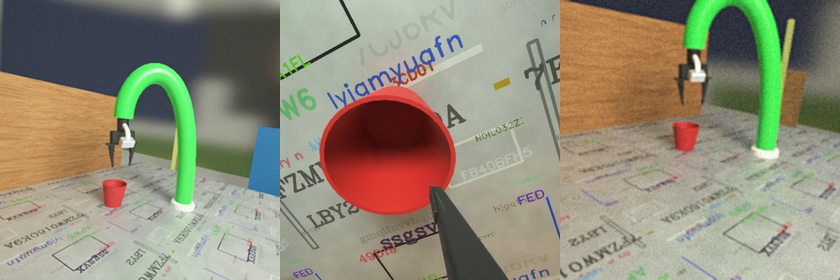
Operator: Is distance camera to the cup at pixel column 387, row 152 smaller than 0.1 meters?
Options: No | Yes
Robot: No
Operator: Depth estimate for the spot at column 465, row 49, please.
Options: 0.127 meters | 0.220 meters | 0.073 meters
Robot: 0.220 meters
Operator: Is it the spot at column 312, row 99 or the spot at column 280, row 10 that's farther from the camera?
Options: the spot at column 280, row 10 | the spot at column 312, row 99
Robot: the spot at column 312, row 99
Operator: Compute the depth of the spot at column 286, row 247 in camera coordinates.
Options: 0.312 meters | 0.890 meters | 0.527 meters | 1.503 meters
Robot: 0.312 meters
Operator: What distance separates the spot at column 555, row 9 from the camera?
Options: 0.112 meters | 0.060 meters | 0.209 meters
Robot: 0.209 meters
